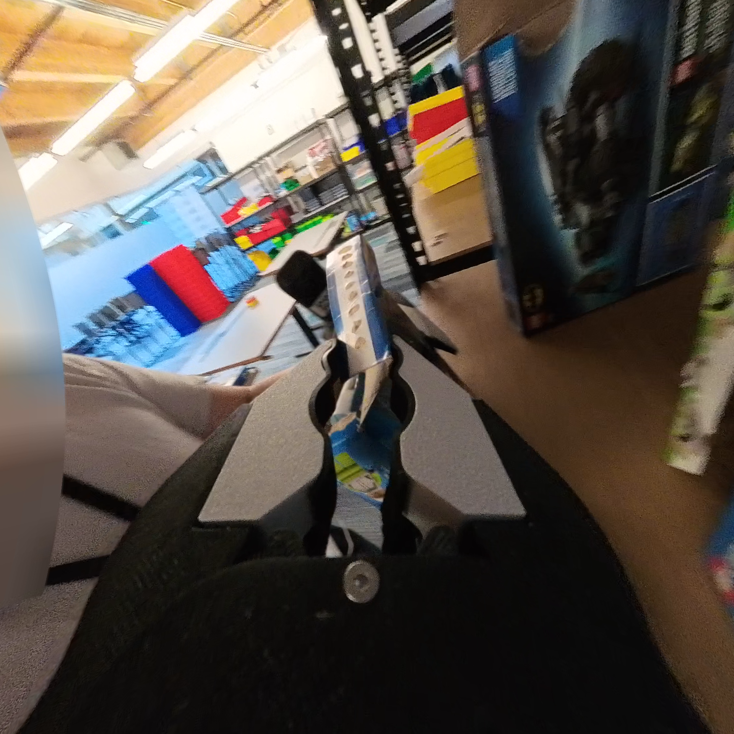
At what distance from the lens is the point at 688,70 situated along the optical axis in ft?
0.735

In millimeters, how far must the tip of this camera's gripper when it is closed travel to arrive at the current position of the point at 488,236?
556

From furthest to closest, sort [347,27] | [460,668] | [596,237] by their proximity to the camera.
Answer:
[347,27]
[596,237]
[460,668]

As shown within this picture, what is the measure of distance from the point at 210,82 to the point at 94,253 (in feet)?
10.761

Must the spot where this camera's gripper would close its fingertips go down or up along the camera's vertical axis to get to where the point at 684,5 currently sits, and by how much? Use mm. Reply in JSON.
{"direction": "up", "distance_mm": 226}

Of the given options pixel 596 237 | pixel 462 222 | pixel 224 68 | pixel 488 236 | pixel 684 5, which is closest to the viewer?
pixel 684 5

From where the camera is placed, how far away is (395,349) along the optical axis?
0.401ft

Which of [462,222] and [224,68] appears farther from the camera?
[224,68]

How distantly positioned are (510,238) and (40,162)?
462.0 centimetres

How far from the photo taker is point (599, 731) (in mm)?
37

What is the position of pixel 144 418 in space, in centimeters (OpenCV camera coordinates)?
(-25.7, 5.9, 35.6)

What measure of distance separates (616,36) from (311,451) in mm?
335

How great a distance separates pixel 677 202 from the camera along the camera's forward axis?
0.279 metres

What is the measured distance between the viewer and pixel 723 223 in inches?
14.19

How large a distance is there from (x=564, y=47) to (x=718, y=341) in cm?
22.1

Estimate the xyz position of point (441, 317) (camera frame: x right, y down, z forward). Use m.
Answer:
(0.112, -0.074, 0.463)

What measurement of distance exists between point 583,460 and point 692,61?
0.987 feet

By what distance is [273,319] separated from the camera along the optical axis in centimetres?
209.0

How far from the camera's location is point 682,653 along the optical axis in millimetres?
156

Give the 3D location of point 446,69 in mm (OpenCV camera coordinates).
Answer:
(440, -1646, 1701)

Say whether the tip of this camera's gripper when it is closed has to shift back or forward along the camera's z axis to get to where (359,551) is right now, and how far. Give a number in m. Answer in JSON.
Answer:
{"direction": "forward", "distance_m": 0.162}

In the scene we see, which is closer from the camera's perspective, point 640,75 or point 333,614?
point 333,614

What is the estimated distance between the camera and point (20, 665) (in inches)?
8.35

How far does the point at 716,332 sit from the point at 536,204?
0.182 m

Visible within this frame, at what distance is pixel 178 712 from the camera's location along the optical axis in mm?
38

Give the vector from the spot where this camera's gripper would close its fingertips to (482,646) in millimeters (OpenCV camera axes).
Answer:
(18, 52, -110)

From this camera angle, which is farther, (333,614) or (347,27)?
(347,27)
